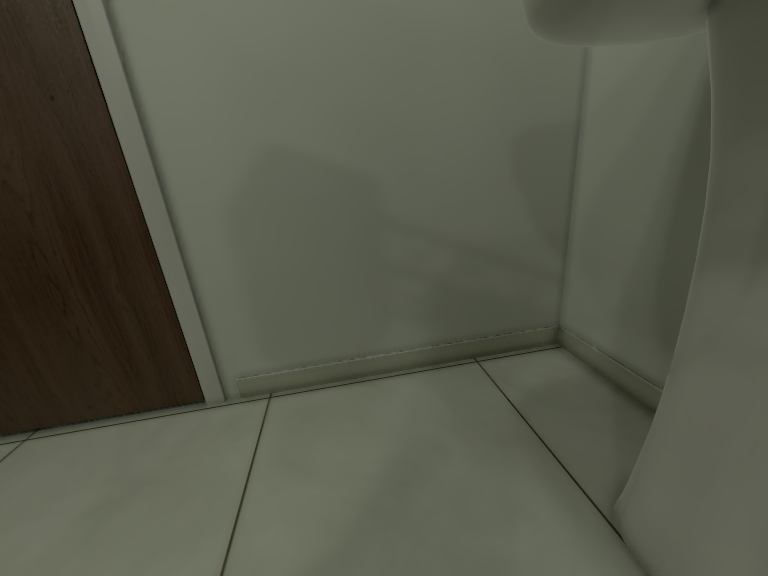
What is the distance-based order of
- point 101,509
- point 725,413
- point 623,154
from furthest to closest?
point 623,154 > point 101,509 > point 725,413

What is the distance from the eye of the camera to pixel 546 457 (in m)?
0.633

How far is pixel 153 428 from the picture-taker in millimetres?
816

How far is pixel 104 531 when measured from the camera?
572 mm

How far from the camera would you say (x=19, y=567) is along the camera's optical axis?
52.7 cm

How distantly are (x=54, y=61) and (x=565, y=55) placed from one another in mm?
1088

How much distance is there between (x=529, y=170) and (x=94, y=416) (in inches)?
52.36

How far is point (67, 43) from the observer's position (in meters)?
0.615

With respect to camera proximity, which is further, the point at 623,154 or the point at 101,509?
the point at 623,154

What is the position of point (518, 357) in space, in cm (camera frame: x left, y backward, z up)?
(-40.7, -96.8, -21.1)

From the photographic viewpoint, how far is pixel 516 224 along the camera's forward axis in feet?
2.881

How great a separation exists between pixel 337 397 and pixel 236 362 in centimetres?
29.2

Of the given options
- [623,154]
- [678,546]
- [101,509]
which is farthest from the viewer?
[623,154]

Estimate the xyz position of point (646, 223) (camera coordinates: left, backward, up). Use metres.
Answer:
(-0.559, -0.681, 0.137)

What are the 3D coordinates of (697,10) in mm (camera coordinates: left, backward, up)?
(-305, -311, 270)

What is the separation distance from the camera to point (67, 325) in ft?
2.542

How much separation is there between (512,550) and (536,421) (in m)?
0.297

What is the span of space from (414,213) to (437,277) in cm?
18.9

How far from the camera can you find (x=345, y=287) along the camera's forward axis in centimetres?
85.6

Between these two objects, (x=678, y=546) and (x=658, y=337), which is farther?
(x=658, y=337)

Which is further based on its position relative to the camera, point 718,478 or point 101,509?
point 101,509

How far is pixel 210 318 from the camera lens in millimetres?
824

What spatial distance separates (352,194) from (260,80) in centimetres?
30.1
